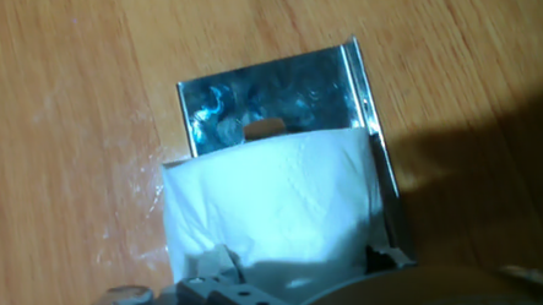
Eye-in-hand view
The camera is 0.312 meters above the table.
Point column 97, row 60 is 0.000 meters above the table.
